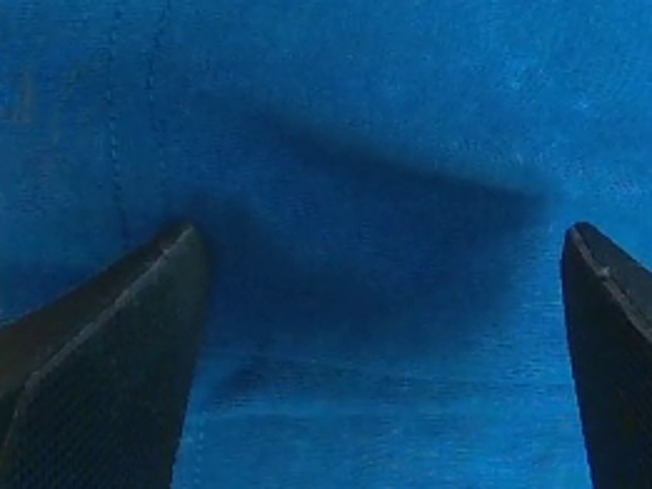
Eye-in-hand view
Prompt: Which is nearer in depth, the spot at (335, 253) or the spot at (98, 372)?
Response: The spot at (98, 372)

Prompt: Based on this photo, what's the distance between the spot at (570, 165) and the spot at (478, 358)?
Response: 3.7cm

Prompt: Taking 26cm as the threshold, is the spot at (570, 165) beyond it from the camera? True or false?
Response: False

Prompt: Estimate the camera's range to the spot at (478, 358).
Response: 16.8cm

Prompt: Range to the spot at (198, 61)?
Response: 14.4cm

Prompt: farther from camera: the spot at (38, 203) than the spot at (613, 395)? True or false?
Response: True

